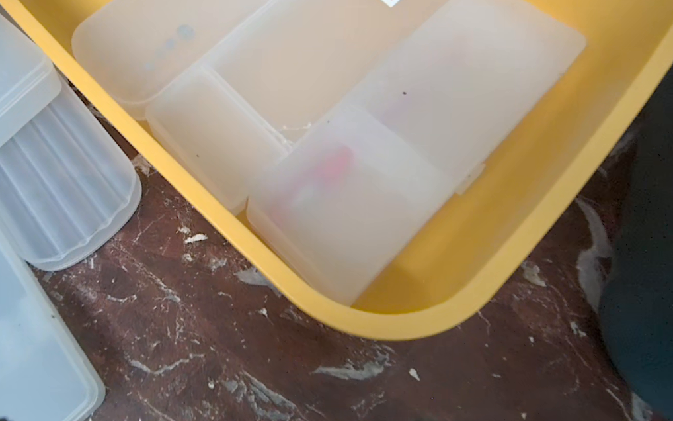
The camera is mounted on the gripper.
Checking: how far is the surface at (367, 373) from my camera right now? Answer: 9.2 inches.
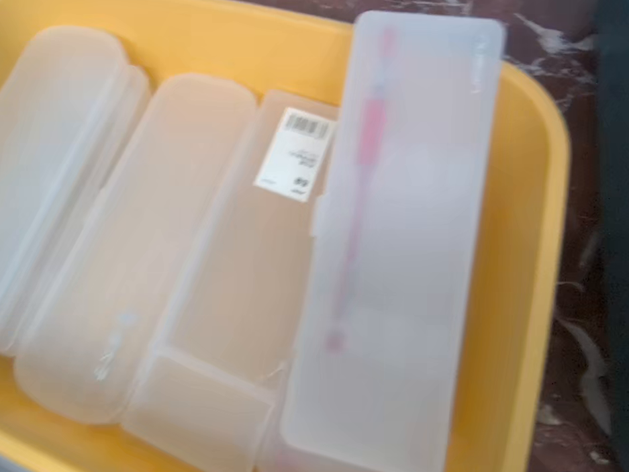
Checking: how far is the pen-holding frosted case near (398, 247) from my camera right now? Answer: 8.3 inches.
